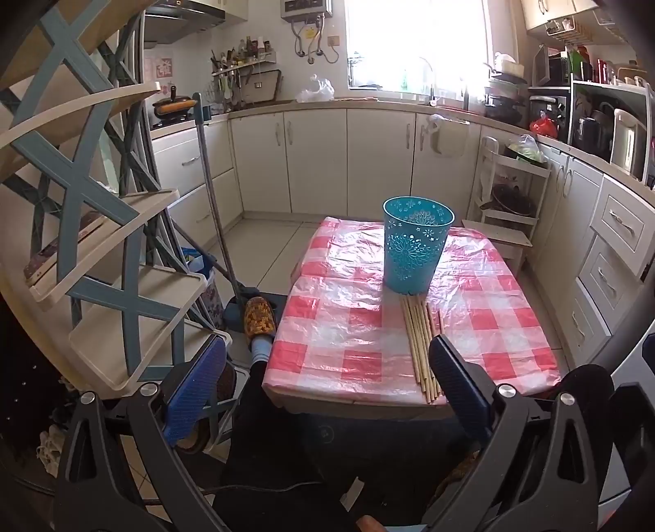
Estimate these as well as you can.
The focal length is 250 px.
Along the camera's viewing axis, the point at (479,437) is 5.6 centimeters out.
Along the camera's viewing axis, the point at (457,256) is 56.8 centimeters out.
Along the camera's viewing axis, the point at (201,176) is 122.9 centimeters out.
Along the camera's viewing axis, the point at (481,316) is 40.7 centimeters out.
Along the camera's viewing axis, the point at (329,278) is 51.6 centimeters out.
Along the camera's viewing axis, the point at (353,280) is 51.1 centimeters out.
